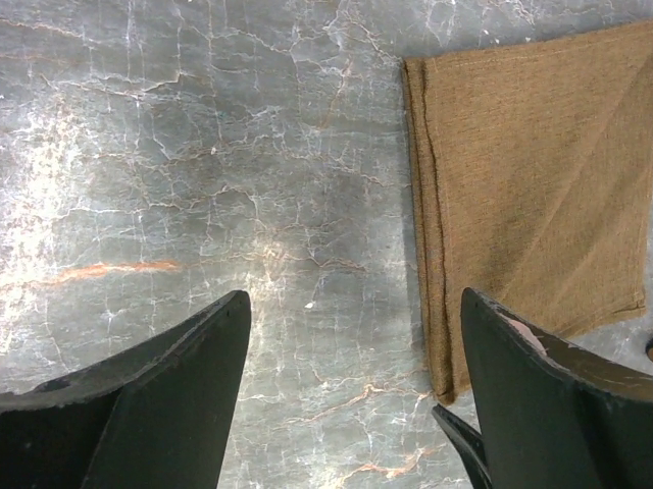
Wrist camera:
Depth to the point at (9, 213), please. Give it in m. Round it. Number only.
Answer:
0.21
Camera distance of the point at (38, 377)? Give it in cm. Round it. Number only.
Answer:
23
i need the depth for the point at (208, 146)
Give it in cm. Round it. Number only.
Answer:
23
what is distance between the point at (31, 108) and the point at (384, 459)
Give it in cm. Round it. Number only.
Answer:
31
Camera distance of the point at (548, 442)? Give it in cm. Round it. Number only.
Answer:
8
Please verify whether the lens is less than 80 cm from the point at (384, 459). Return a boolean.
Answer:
true
